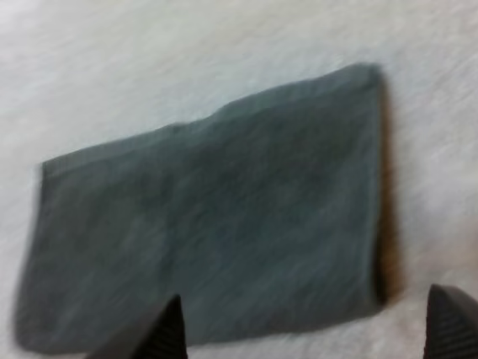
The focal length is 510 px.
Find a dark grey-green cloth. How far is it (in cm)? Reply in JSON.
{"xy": [241, 211], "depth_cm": 32.6}
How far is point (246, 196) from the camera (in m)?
0.326
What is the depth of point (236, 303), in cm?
31.2
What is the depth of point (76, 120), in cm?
43.8
